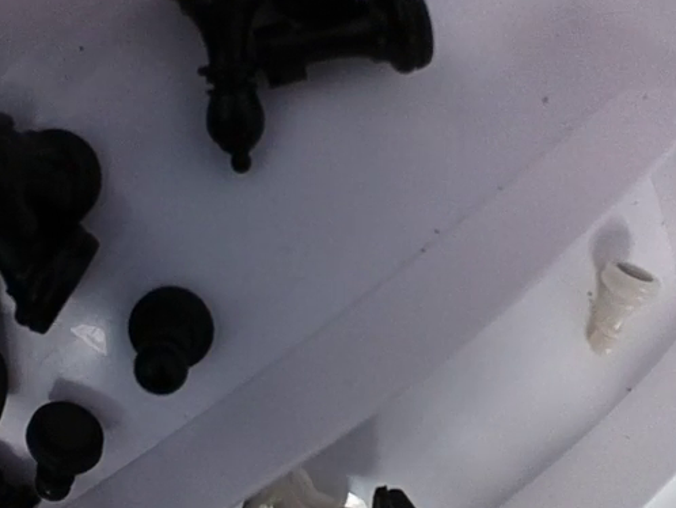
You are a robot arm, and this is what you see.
[INFO] depth to point (86, 21): 2.6 inches
[INFO] point (363, 234) → point (86, 21) length: 2.6 inches
[INFO] d(point (94, 218), point (49, 40)): 1.4 inches
